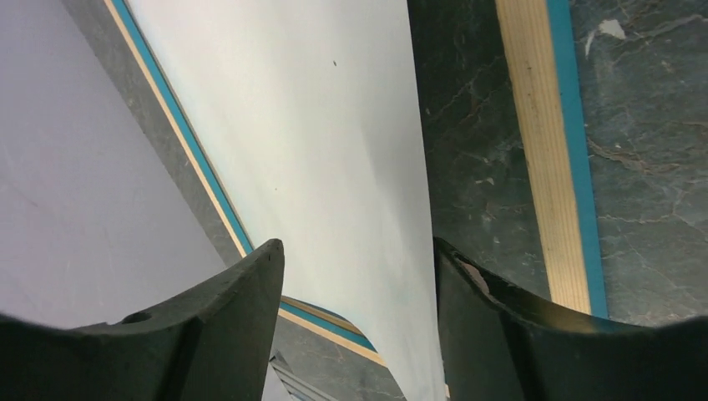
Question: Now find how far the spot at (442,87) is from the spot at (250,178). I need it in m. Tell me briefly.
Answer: 0.209 metres

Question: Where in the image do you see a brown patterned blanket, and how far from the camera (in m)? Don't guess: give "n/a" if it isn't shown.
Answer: n/a

